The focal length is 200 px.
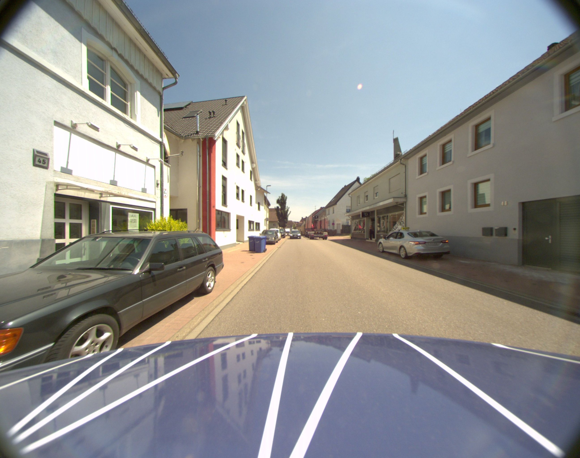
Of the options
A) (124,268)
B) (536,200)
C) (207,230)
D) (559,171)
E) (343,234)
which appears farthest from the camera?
(343,234)

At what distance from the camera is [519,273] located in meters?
7.01

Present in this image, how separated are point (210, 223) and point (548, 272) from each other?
49.4ft

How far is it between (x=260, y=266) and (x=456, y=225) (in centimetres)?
1022

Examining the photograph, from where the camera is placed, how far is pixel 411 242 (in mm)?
9654

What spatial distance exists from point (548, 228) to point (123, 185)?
548 inches

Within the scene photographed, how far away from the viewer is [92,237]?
5.45m

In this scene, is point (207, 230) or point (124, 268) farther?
point (207, 230)

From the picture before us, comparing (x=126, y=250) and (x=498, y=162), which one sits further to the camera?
(x=498, y=162)

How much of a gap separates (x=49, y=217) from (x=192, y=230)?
868 centimetres

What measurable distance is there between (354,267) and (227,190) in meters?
11.3

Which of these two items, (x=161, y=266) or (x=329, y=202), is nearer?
(x=161, y=266)

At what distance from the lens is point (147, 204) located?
7208 millimetres

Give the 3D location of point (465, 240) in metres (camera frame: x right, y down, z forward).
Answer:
(8.55, 0.43, 10.01)

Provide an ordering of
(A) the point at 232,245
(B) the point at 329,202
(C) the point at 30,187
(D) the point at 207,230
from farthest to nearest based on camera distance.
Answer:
(B) the point at 329,202 > (A) the point at 232,245 > (D) the point at 207,230 > (C) the point at 30,187

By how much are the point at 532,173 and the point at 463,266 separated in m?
3.96

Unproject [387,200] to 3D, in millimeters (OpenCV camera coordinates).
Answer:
(7638, -2404, 16174)

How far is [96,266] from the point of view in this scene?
3.49 meters

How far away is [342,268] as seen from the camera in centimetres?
842

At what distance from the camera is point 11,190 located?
12.6 ft

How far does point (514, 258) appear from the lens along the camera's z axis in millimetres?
7737

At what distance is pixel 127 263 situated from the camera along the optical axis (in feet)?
12.5

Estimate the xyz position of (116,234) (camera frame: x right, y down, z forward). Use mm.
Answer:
(-5684, 95, 6631)
